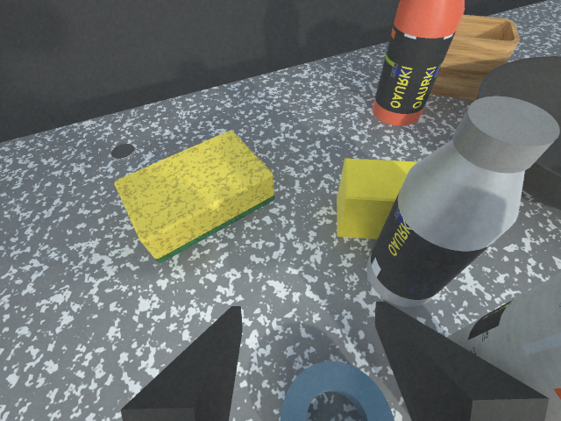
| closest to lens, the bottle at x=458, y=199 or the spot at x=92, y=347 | the bottle at x=458, y=199 |
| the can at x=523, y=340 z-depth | 0.08 meters |
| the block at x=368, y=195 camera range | 0.19 meters |
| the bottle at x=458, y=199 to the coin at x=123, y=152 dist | 0.31 meters |
